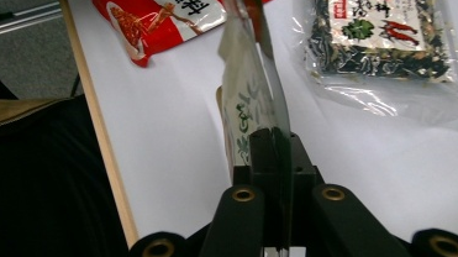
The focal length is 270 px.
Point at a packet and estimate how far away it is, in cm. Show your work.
Pixel: (383, 58)
Opposite edges: (304, 53), (457, 53)
Span in pixels = 457 - 304 = 153 px
Actual span ≈ 16.2 cm
Depth = focal length × actual span / span in pixels = 270 × 16.2 / 153 = 28.6 cm
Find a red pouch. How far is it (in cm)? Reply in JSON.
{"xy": [157, 19], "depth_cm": 27.8}
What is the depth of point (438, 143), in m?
0.258
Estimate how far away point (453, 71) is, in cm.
27.0
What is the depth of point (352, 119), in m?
0.265
